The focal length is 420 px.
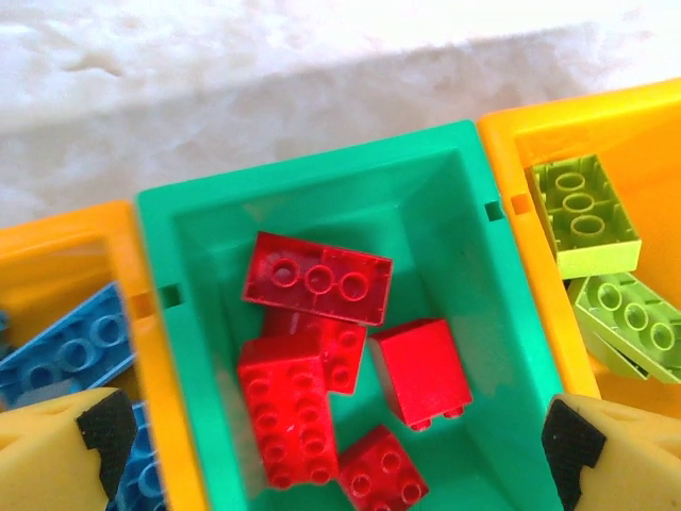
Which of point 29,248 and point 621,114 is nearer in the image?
point 29,248

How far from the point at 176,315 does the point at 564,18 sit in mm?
281

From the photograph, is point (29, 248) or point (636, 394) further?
point (636, 394)

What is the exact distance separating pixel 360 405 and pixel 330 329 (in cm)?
4.7

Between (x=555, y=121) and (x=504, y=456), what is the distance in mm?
138

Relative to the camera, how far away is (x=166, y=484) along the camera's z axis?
4.90 inches

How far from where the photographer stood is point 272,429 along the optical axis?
0.165 meters

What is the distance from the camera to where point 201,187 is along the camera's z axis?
0.135 m

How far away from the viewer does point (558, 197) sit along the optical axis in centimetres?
20.7

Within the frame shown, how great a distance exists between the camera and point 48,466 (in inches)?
2.71

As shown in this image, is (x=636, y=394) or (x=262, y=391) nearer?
(x=262, y=391)

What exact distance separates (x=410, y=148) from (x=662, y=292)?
0.173 m

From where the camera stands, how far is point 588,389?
0.141m

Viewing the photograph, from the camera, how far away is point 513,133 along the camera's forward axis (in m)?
0.151

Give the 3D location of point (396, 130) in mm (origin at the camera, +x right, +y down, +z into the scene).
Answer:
(35, -71, 231)

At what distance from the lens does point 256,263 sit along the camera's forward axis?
0.613ft

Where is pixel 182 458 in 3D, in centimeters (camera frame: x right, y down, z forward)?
(-4.6, 6.0, 12.5)
